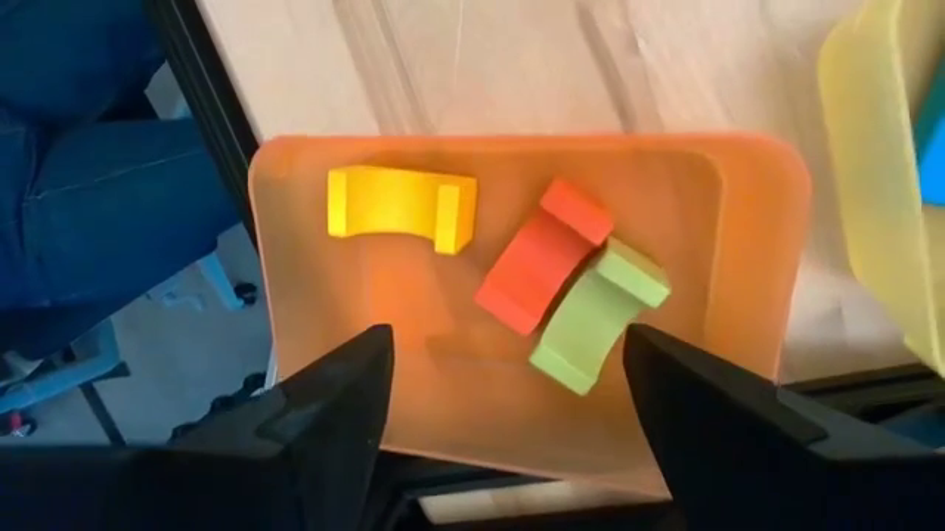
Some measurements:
Moving from the pale green block at pixel 598,309 to the yellow arch-shaped block at pixel 386,199, does the horizontal pixel coordinate increase?
Answer:
No.
To push the orange tray at pixel 703,193 aside, should the gripper travel along the right or left part of the frame?
Answer:
Right.
Ranking the objects by how close they appear to the image's bottom edge, closest first, does the yellow arch-shaped block at pixel 386,199 rank above the pale green block at pixel 598,309?
Answer:
No.
To put the yellow arch-shaped block at pixel 386,199 on the opposite side of the pale green block at pixel 598,309 in the camera's view, should it be moved left or right?
Answer:
Right.
